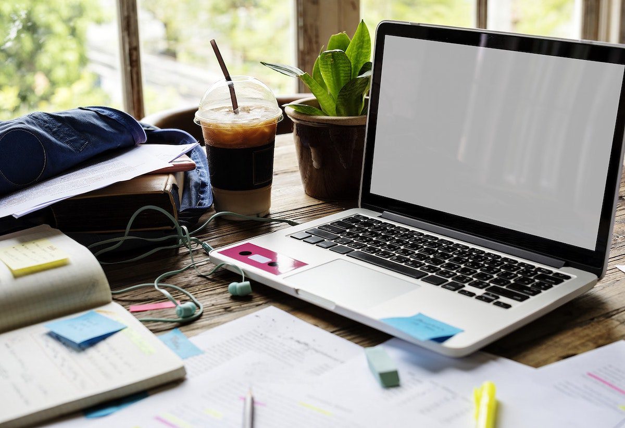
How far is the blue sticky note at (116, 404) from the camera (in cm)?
52.8
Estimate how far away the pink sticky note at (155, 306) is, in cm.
71.5
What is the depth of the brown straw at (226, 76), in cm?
96.0
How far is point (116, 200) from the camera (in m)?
0.850
